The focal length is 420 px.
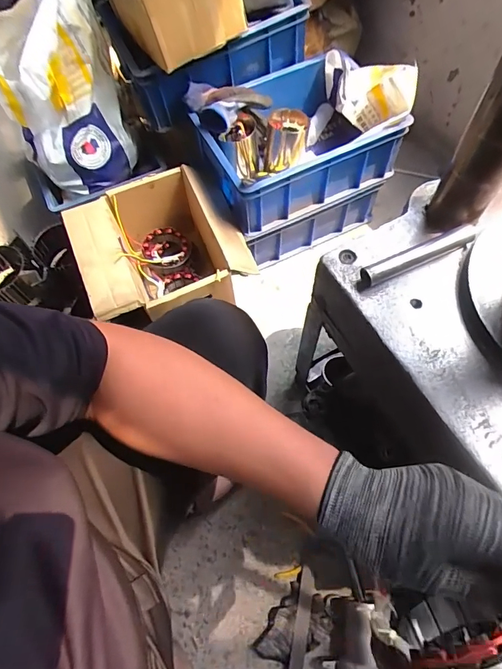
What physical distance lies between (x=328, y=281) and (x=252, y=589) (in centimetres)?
57.2

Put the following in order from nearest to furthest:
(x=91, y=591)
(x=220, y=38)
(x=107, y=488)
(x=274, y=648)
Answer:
(x=91, y=591), (x=107, y=488), (x=274, y=648), (x=220, y=38)

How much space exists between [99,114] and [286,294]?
0.59m

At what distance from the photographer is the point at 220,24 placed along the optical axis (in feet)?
2.48

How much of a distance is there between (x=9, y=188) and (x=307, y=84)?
86.1 centimetres

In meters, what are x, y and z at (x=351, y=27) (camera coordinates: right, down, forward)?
(0.268, -0.821, 1.110)

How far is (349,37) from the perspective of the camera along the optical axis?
44.11 inches

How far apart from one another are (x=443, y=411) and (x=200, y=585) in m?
0.58

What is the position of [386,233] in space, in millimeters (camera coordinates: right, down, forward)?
(176, -131, 540)

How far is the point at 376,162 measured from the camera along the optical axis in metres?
0.91

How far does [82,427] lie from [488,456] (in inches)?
16.33

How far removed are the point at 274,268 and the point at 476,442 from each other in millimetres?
706

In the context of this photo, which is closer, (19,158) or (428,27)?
(428,27)

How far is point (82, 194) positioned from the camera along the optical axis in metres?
0.98

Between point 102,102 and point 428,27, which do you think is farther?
point 428,27

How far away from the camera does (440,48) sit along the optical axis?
3.547 ft

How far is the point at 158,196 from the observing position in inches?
36.66

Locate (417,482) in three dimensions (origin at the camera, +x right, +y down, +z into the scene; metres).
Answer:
(0.124, 0.110, 0.309)

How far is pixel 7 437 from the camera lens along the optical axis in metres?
0.30

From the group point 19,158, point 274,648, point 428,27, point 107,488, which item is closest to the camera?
point 107,488

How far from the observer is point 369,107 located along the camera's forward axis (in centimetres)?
89.9

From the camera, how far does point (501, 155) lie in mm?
432

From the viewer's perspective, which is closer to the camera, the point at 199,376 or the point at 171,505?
the point at 199,376
